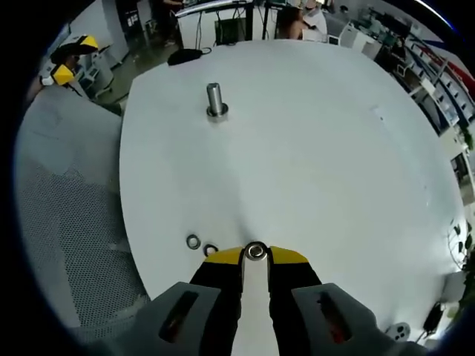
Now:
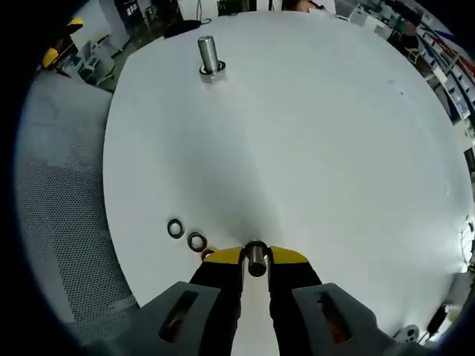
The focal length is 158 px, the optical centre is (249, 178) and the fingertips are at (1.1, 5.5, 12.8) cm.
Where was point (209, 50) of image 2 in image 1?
[216, 96]
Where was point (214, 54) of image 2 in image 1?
[220, 98]
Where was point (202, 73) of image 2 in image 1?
[208, 114]
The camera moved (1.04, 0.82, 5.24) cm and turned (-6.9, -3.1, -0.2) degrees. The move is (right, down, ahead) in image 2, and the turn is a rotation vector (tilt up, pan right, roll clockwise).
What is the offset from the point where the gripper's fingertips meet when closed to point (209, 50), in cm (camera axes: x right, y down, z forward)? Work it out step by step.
Same point in image 1: (216, 96)
Lens distortion: too large to triangulate
Depth ≈ 13.3 cm
Right of the camera ≈ -4.6 cm
Down from the camera ≈ -15.0 cm
Offset = (right, down, depth) - fingertips = (-4.6, -15.0, 13.3) - (1.1, 5.5, 12.8) = (-5.7, -20.5, 0.5) cm
Between the fingers? no
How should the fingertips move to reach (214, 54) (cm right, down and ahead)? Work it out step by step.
Same point in image 1: (220, 98)
Lens distortion: too large to triangulate
Depth ≈ 14.3 cm
Right of the camera ≈ -4.2 cm
Down from the camera ≈ -15.0 cm
Offset = (right, down, depth) - fingertips = (-4.2, -15.0, 14.3) - (1.1, 5.5, 12.8) = (-5.3, -20.5, 1.5) cm
Between the fingers? no
